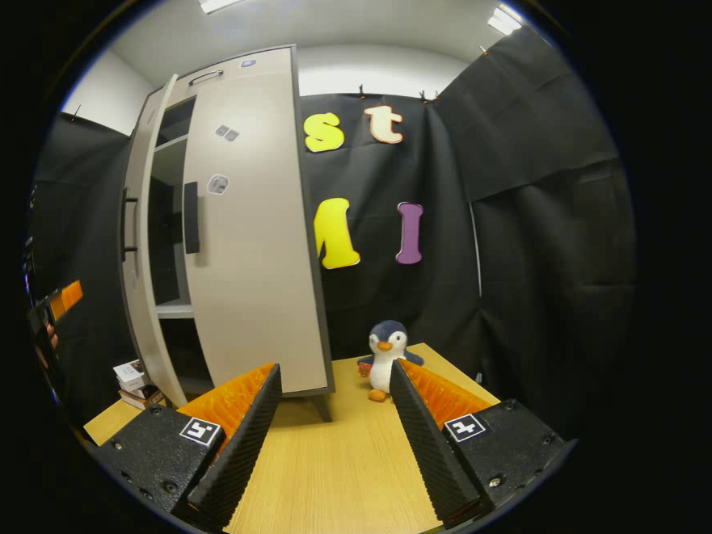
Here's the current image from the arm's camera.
Operator: At which pixel can you see a tall beige cabinet, and how far away, in mm?
Robot: (250,238), 360 millimetres
Operator: Please report the distance between the lens and the spot at pixel (406,206).
Robot: around 929 millimetres
Operator: Nearer to camera: the spot at pixel (242,439), or the spot at pixel (275,452)?
Robot: the spot at pixel (242,439)
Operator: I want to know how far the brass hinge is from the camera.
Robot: not in the image
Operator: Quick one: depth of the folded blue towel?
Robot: can't see any folded blue towel
